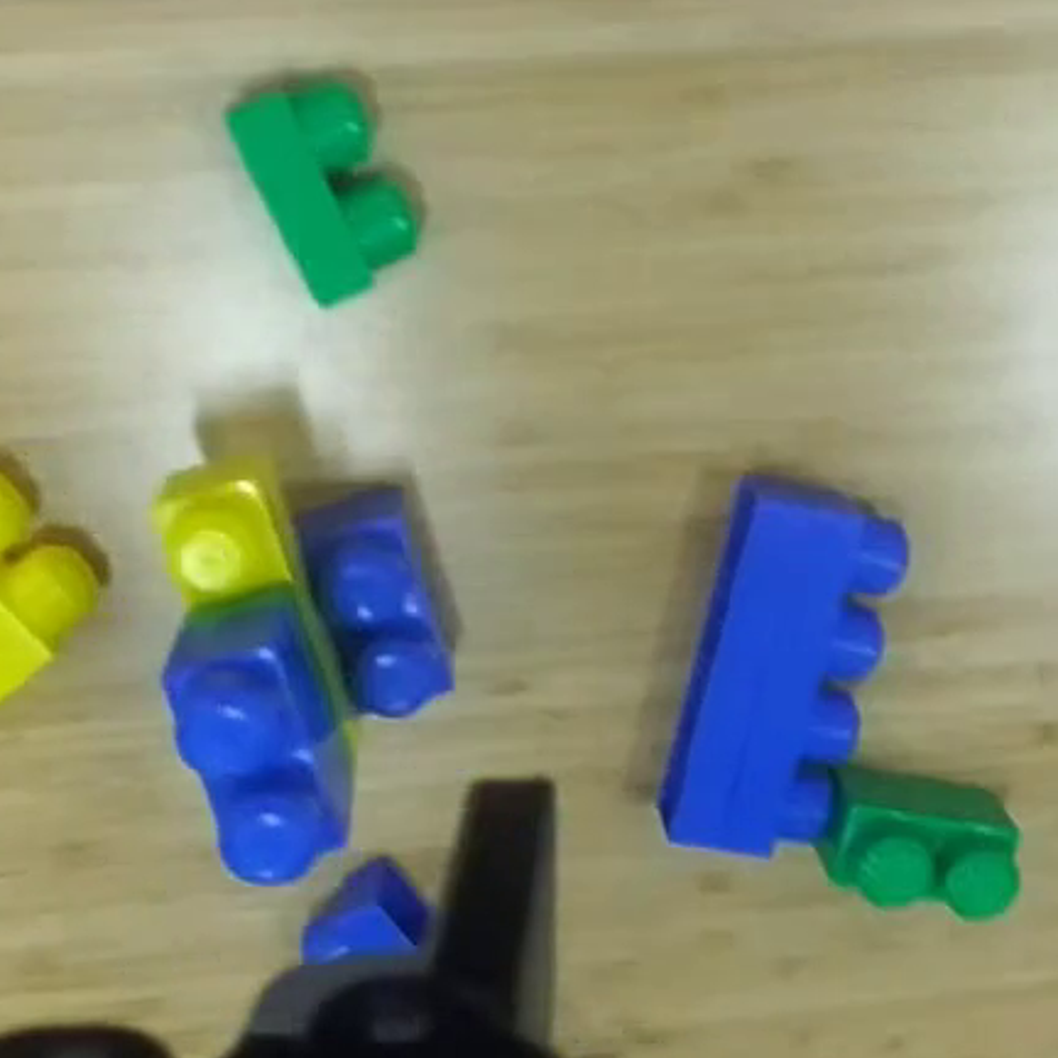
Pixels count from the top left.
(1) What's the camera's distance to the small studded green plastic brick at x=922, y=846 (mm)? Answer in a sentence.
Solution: Along the camera's viewing axis, the small studded green plastic brick at x=922, y=846 is 613 mm out.
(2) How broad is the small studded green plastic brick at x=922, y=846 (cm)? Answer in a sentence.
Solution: Side to side, the width of the small studded green plastic brick at x=922, y=846 is about 6.3 cm.
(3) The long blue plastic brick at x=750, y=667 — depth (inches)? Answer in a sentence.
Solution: The long blue plastic brick at x=750, y=667 lies at roughly 23.6 in from the camera.
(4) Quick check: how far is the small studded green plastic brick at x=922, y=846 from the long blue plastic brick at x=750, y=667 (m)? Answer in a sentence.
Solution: A string stretched from the small studded green plastic brick at x=922, y=846 to the long blue plastic brick at x=750, y=667 would measure 0.086 m.
